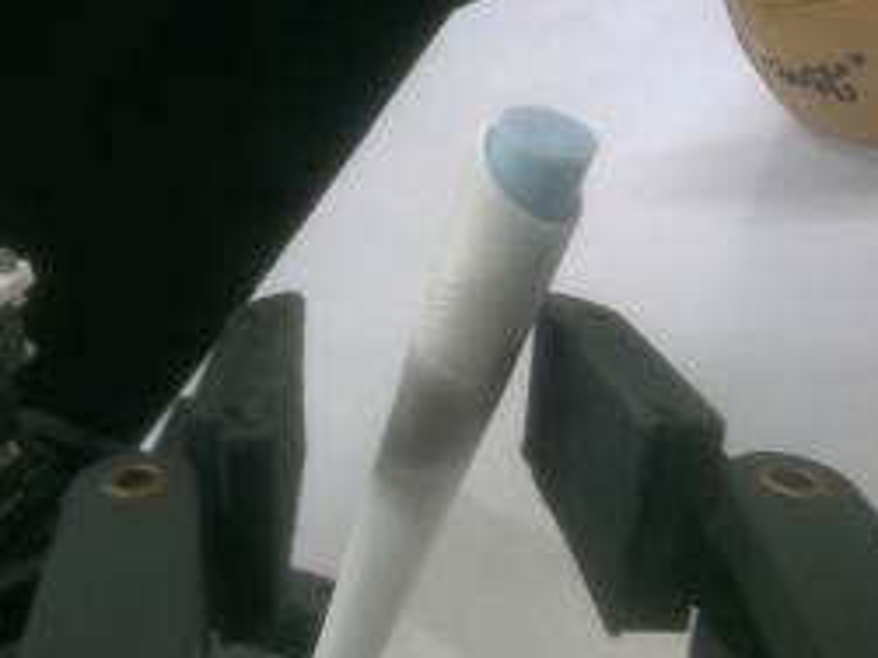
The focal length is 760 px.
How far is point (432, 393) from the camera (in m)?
0.10
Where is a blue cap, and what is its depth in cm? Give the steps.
Pixel: (536, 141)
Edge pixels: (486, 146), (583, 176)
Span in pixels = sqrt((583 - 486)^2 + (176 - 146)^2) = 102 px
Real span: about 1.0 cm
Distance from the camera = focal length * real span / span in pixels = 760 * 1.0 / 102 = 7.5 cm
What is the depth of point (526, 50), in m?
0.44
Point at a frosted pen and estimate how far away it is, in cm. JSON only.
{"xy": [515, 218], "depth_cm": 7.9}
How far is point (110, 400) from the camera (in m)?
1.21
